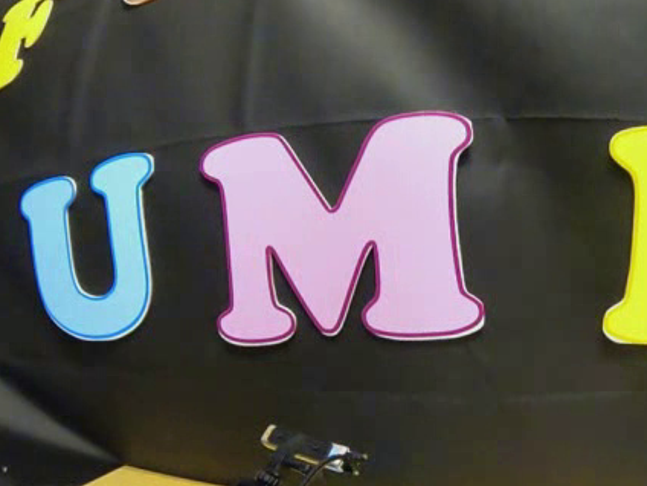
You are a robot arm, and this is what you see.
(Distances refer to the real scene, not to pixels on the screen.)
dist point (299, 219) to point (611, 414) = 0.496 m
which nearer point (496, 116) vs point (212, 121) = point (496, 116)
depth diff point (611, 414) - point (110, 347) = -0.242 m
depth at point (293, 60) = 0.625 m
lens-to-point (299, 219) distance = 0.621 m
